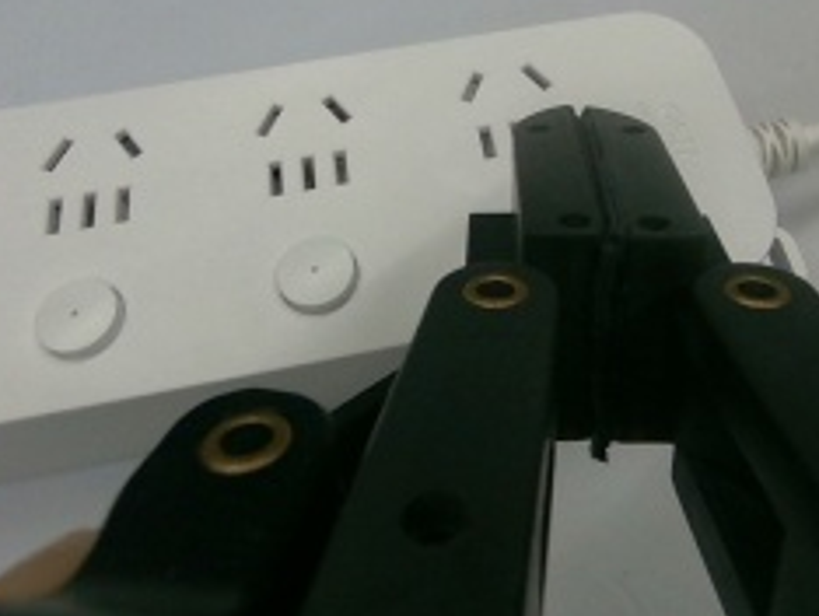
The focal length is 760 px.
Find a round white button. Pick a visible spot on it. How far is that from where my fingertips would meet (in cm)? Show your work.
Where the fingertips would meet: pixel (593, 220), depth ≈ 11.2 cm
Round white button: pixel (316, 267), depth ≈ 13.8 cm
Ahead = object depth − fingertip depth = 13.8 − 11.2 = 2.6 cm
Right of the fingertips ≈ -4.8 cm
Down from the fingertips ≈ 0.9 cm
Total distance = √(ahead² + right² + down²) = √(2.6² + (-4.8)² + 0.9²) = 5.5 cm
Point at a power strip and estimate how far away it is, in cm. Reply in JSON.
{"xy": [89, 260], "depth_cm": 14.0}
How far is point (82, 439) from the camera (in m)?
0.136
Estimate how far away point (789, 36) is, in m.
0.213
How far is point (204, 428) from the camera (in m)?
0.062
